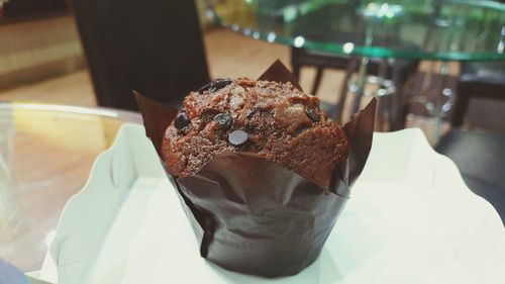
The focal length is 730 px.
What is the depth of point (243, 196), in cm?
28.6
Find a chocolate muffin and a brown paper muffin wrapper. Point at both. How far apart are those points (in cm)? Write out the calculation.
Chocolate muffin: pixel (255, 128), depth ≈ 30.2 cm
Brown paper muffin wrapper: pixel (263, 198), depth ≈ 28.6 cm
Gap across the image ≈ 2.8 cm
Depth gap = 30.2 - 28.6 = 1.6 cm
Straight-line distance = √(gap across the image² + depth gap²) = √(2.8² + 1.6²) = 3.2 cm
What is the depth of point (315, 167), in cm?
30.1
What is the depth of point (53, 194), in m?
0.40
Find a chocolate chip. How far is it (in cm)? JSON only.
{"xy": [215, 85], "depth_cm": 32.7}
